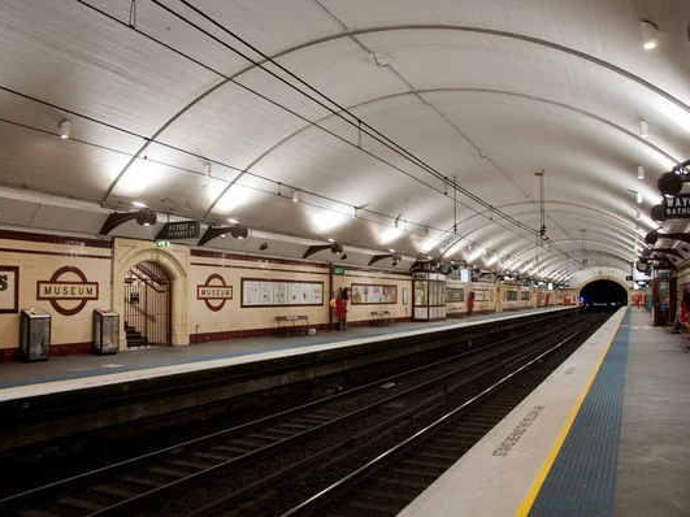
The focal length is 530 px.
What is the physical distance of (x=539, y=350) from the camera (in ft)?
71.7

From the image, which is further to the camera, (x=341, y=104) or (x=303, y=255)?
(x=303, y=255)

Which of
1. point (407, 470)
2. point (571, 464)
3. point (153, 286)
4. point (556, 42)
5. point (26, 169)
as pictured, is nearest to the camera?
point (571, 464)

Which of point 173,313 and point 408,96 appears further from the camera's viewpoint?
point 173,313

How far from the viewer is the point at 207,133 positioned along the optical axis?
12812 millimetres

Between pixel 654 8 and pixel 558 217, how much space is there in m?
27.0

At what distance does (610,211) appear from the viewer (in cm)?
2559

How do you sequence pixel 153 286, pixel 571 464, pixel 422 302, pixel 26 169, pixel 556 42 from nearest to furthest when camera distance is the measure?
pixel 571 464 < pixel 556 42 < pixel 26 169 < pixel 153 286 < pixel 422 302

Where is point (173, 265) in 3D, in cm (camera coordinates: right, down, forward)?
(-500, 21, 1557)

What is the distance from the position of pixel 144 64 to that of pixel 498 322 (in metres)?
24.8

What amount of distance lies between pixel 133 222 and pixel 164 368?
467 centimetres

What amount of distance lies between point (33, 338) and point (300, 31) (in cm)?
868

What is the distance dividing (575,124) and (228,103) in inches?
333

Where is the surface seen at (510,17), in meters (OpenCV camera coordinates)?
(2.69, -3.92, 8.60)

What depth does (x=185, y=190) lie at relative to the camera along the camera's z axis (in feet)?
47.8

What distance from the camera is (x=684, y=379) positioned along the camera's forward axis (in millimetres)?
10588

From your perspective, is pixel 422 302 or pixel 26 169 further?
pixel 422 302

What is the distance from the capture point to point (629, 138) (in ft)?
39.6

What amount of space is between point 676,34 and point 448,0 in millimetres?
3473

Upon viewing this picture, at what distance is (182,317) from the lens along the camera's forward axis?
15.8 meters

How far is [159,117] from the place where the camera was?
11681mm

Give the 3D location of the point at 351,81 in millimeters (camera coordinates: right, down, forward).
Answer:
(150, -4052, 12132)

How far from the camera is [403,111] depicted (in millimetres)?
14027
